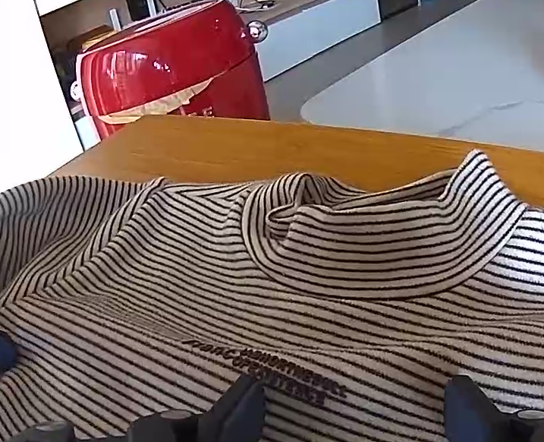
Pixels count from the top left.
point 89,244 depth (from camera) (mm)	275
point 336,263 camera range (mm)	218
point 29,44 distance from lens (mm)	1484
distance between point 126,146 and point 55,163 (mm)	1331
